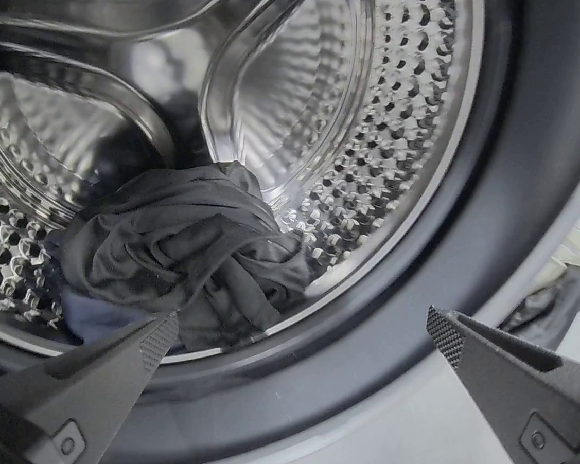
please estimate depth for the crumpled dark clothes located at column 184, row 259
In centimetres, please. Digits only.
19.0
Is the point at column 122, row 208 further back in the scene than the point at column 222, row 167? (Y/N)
N
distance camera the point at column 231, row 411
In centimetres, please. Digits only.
16.0
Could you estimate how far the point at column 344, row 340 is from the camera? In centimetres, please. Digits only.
18.2
